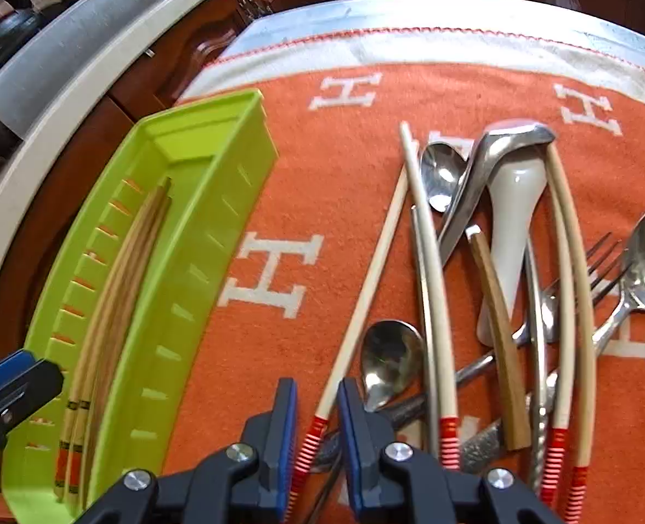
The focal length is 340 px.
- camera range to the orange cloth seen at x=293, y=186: 19 cm.
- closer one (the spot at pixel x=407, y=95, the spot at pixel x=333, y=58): The spot at pixel x=407, y=95.
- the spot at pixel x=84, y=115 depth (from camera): 28 cm.
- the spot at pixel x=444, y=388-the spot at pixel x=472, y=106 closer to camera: The spot at pixel x=444, y=388.
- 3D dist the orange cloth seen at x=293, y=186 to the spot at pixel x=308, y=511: 17 cm.
